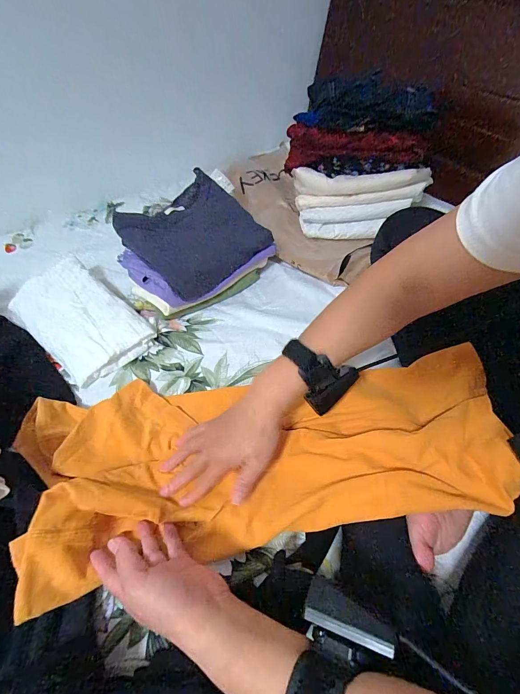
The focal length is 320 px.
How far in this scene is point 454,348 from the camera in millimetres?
435

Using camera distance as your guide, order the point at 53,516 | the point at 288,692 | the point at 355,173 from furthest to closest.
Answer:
the point at 355,173 → the point at 53,516 → the point at 288,692

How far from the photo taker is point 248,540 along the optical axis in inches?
13.48

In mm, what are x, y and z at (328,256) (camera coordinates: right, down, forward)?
(139, -177, 644)

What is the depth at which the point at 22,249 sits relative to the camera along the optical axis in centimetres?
73.2

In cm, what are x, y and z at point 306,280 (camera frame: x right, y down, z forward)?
(9.2, -12.4, 62.3)

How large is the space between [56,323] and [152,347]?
15.4 cm

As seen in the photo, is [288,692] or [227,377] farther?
[227,377]

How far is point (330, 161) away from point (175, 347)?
45.5 cm

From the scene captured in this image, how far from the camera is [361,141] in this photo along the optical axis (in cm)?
59.9

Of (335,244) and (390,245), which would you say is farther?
(335,244)

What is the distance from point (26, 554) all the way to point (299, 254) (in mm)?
586

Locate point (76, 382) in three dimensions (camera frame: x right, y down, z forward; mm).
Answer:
(-274, 55, 498)

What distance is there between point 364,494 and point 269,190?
0.651 m

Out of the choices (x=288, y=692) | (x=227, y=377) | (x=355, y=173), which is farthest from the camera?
(x=355, y=173)

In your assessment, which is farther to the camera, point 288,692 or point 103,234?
point 103,234

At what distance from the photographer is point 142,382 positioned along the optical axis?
0.494 meters

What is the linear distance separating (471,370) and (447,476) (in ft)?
0.501

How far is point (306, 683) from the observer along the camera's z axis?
0.658ft

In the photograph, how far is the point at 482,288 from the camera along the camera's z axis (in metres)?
0.288

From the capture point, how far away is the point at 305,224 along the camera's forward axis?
2.254 ft

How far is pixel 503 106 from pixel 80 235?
32.71 inches

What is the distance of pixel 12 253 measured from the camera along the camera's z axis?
72.7cm
